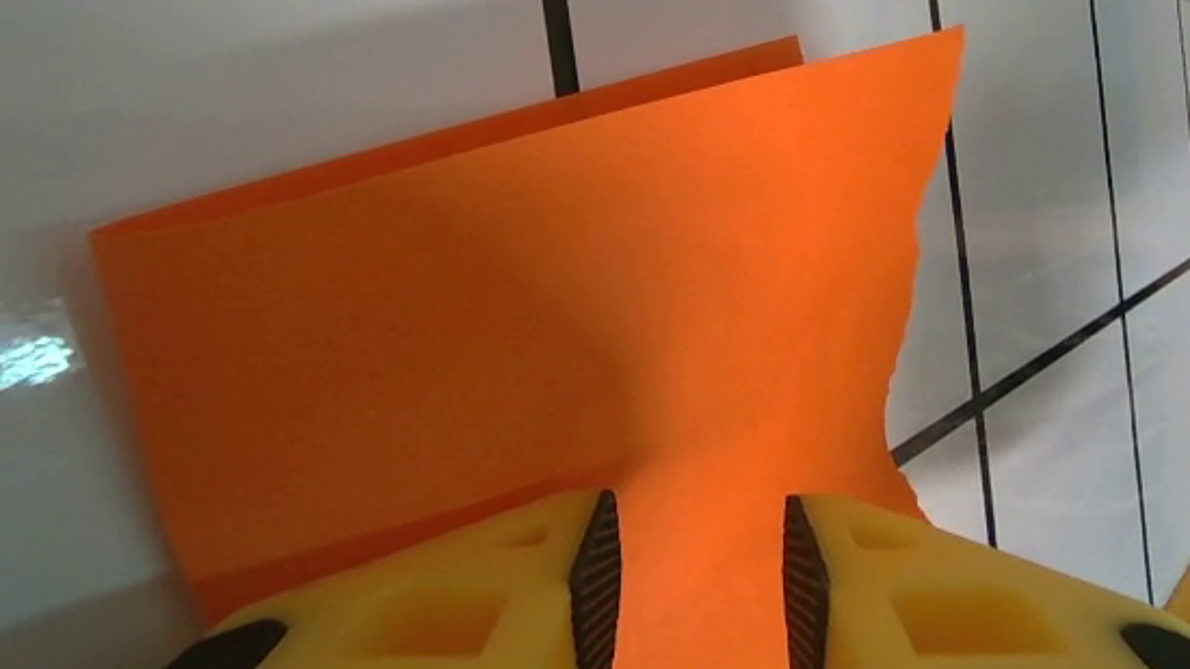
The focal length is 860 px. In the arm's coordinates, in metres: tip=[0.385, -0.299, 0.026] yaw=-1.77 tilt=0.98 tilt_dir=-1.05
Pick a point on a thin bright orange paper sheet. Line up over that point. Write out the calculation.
Thin bright orange paper sheet: pixel (386, 345)
Where the gripper would land: (611, 511)
Offset right in the picture ≈ -0.031 m
Offset up in the picture ≈ 0.020 m
Picture right, in the arm's axes = (cos(yaw), sin(yaw)) = (cos(-1.77), sin(-1.77)) = (-0.198, -0.980)
Picture up, in the arm's axes = (-sin(yaw), cos(yaw)) = (0.980, -0.198)
Move = offset right × picture right + offset up × picture up = -0.031 × (-0.198, -0.980) + 0.020 × (0.980, -0.198) = (0.026, 0.026) m
Target = tip + move = (0.385, -0.299) + (0.026, 0.026) = (0.411, -0.273) m
Distance to move = √(0.026² + 0.026²) = 0.037 m
Lined up before moving (within 0.02 m)? 0.037 ≥ 0.02, so no
